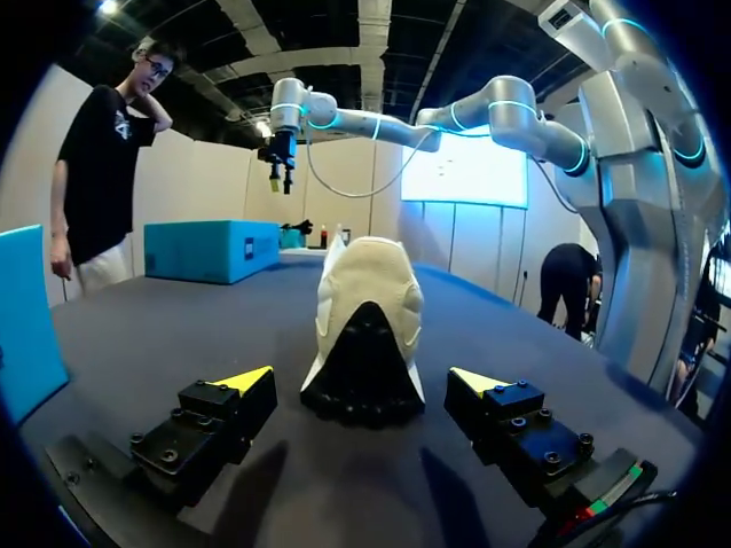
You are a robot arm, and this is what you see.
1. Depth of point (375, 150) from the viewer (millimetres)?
2250 mm
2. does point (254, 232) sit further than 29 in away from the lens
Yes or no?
No
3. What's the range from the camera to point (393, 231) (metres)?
2.338 m
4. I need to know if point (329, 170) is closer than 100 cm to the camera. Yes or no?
No
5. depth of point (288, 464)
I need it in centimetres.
10.0 cm
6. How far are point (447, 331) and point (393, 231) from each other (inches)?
82.0 in
